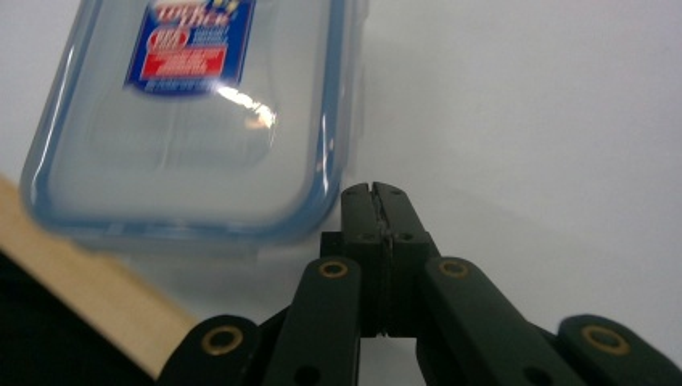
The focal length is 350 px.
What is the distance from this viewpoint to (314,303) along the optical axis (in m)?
0.062

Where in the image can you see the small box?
[193,121]

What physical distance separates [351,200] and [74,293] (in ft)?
0.483

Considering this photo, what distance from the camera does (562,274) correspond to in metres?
0.129

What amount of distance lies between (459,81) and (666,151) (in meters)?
0.082

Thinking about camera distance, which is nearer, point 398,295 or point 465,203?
point 398,295

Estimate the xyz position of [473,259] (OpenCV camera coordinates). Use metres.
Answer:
(0.051, 0.026, 0.135)

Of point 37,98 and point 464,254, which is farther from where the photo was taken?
point 37,98

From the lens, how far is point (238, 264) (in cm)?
14.6

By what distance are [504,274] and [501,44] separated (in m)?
0.099

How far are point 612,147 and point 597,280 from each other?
0.171 feet

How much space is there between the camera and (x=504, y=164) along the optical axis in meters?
0.142

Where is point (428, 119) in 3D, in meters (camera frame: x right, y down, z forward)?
(0.038, -0.031, 0.151)

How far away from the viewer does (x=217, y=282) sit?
145 millimetres

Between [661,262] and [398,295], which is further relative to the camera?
[661,262]

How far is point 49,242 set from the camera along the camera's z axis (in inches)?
6.62

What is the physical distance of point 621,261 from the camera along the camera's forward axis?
0.126m

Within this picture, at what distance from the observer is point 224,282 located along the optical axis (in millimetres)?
145
